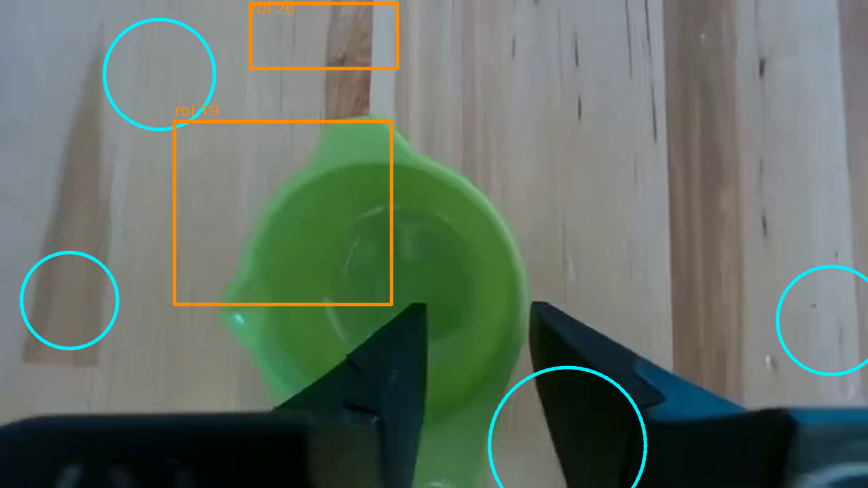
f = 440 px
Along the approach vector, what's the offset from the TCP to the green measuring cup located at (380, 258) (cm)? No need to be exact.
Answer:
2 cm.
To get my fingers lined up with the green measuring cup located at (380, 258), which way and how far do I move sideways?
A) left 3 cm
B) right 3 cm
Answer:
A
